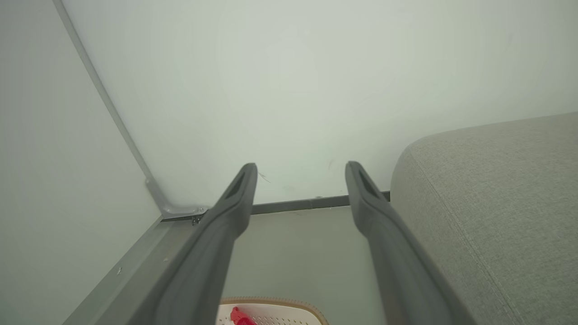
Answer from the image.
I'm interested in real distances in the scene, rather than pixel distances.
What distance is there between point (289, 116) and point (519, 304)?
About 65.9 cm
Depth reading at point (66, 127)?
About 67.0 cm
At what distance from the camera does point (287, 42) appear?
About 62.0 cm
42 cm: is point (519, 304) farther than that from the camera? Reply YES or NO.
NO
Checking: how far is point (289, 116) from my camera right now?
About 73.0 cm
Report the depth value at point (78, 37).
About 70.1 cm
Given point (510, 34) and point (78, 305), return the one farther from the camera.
Point (78, 305)
